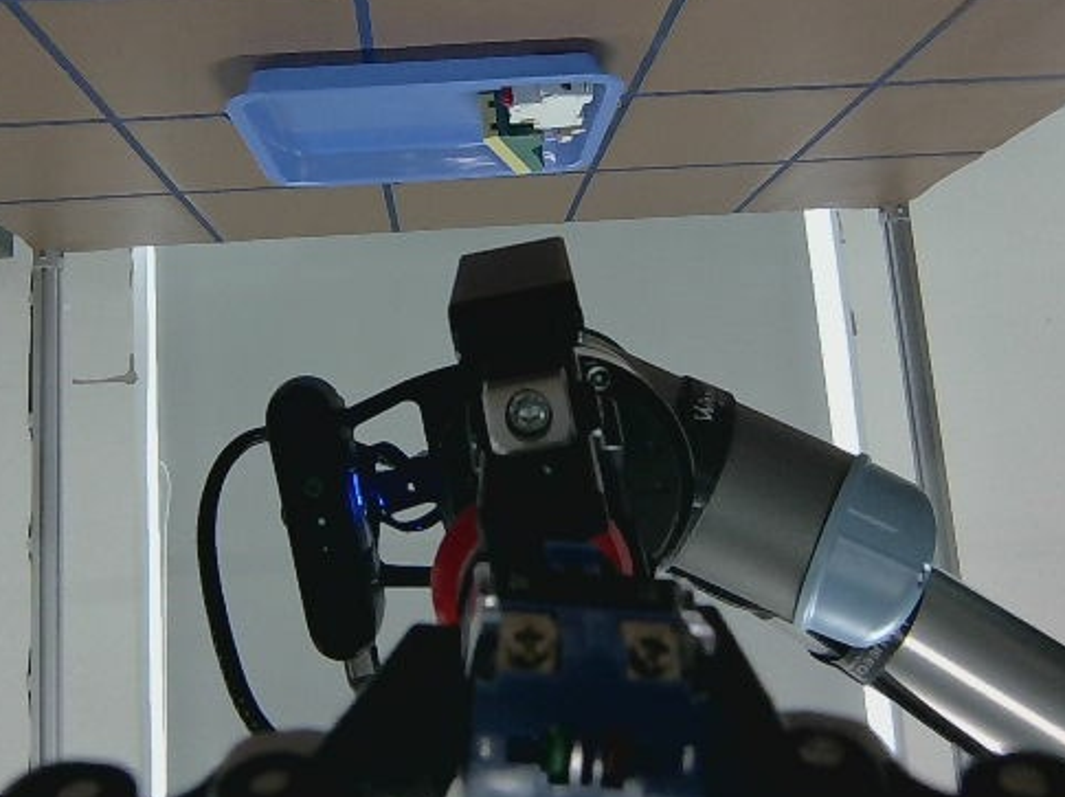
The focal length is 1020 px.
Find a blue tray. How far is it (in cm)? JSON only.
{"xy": [367, 124], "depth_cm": 97.9}
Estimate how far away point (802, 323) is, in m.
2.485
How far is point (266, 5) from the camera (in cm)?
73.2
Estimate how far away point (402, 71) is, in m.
0.838
